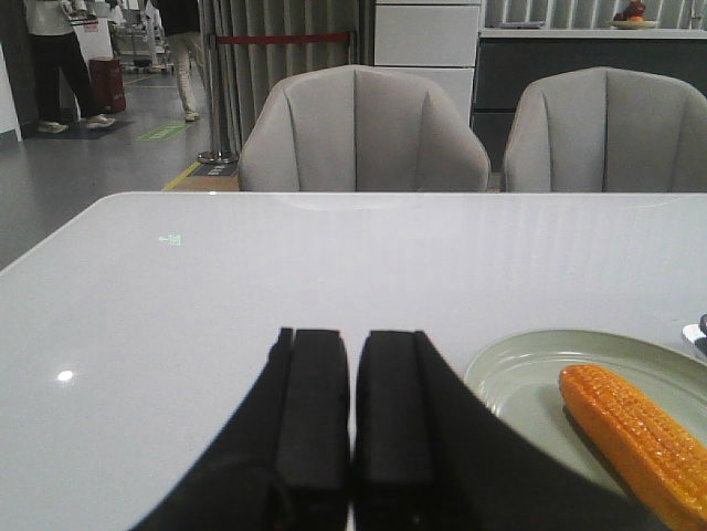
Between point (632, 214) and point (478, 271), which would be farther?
point (632, 214)

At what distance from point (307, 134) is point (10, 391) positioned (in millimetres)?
789

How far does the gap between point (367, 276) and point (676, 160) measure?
85.2cm

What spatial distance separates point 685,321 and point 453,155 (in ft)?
2.058

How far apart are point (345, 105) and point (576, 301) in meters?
0.731

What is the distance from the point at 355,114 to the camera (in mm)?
1151

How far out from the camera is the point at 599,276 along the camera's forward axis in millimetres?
593

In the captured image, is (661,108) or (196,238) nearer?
(196,238)

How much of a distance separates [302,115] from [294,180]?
13.3cm

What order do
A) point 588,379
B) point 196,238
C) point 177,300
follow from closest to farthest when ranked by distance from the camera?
point 588,379
point 177,300
point 196,238

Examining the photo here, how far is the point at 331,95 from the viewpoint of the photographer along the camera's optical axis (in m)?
1.127

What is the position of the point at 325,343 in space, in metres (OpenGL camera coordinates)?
(-0.006, -0.020, -0.105)

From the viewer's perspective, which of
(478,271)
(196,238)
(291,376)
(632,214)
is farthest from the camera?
(632,214)

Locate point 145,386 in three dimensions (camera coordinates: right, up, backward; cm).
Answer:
(-15.9, -11.0, -41.3)

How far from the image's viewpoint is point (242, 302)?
534 mm

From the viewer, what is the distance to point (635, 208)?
2.635 feet

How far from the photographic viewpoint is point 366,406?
89mm

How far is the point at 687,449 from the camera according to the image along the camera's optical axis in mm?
291

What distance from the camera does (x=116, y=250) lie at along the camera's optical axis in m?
0.650

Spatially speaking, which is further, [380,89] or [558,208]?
[380,89]

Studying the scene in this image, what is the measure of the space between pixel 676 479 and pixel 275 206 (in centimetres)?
62.1

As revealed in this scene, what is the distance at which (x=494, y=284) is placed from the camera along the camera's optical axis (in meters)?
0.574

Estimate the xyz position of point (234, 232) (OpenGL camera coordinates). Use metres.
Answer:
(-0.156, 0.011, -0.706)
